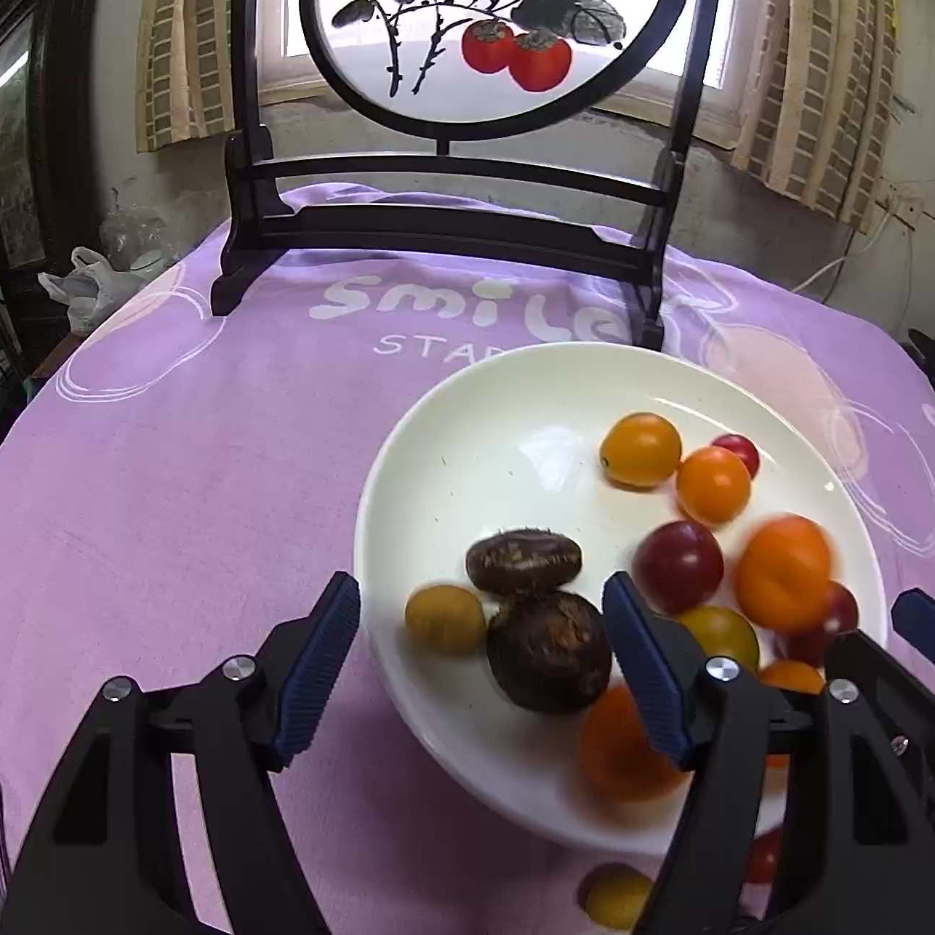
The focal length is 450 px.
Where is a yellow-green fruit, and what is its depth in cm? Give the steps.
Position in the image: (443, 614)
Edges: (405, 620), (484, 620)
Span in the image = 484 - 405 = 79 px
Actual span ≈ 2.7 cm
Depth = focal length × actual span / span in the image = 450 × 2.7 / 79 = 15.4 cm
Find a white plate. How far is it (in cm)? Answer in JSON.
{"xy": [500, 447], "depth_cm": 22.3}
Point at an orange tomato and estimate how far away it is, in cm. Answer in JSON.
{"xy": [787, 562], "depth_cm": 14.3}
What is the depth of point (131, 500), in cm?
18.5
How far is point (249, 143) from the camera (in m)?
0.260
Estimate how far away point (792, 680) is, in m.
0.119
